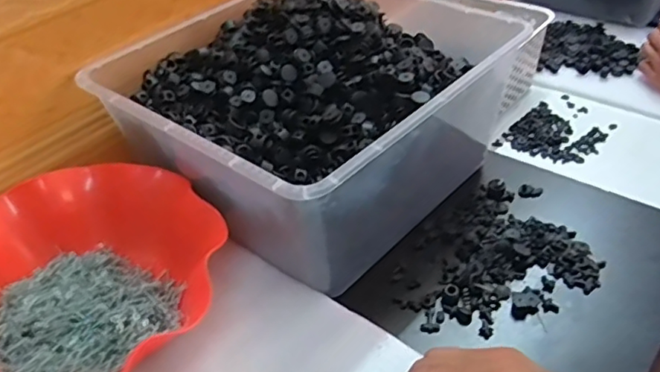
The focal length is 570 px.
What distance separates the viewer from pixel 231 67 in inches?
21.52

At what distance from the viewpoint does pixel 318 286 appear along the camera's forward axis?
0.461 meters

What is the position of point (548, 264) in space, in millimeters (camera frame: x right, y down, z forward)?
(186, 67, 471)

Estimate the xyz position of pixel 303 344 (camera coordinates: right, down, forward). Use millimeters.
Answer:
(-20, 120, 421)

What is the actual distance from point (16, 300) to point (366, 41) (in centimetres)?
38.0

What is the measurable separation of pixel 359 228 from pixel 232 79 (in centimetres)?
19.8

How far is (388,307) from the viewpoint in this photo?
456 millimetres

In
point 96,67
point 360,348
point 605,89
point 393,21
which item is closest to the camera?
point 360,348

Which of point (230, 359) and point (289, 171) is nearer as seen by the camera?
point (230, 359)

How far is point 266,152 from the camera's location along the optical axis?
0.482 m

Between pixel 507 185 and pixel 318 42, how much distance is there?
9.06 inches

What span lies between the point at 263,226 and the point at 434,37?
0.278m

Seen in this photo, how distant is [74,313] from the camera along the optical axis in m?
0.441

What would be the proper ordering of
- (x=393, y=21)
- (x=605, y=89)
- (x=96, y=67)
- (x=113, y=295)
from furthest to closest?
(x=605, y=89)
(x=393, y=21)
(x=96, y=67)
(x=113, y=295)

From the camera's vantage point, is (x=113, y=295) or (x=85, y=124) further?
(x=85, y=124)

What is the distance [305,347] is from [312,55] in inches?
11.01

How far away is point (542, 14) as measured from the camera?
0.854m

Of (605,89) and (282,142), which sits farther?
(605,89)

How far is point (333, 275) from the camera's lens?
45.0 centimetres

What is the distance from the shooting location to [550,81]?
35.63 inches

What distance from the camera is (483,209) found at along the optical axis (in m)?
0.532

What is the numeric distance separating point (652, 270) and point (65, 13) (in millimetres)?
544

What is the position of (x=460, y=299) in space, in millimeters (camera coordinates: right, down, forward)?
(106, 92, 448)
